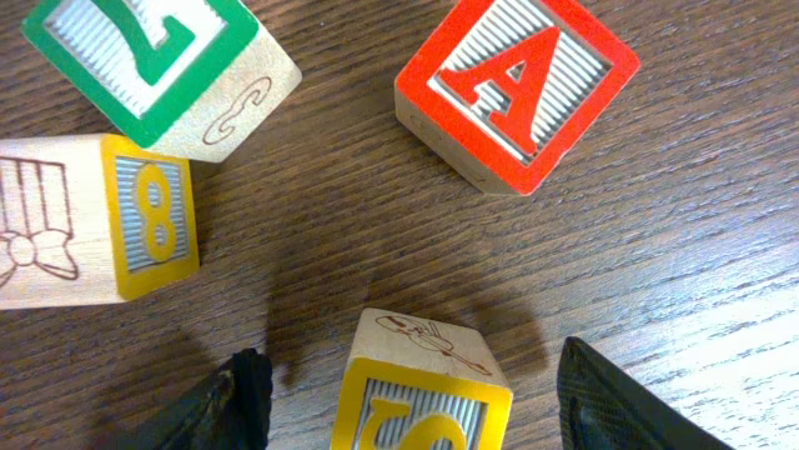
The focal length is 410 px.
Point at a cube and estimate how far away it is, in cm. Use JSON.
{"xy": [98, 235], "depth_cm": 7.1}
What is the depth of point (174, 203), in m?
0.092
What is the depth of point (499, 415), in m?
0.073
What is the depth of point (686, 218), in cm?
10.0
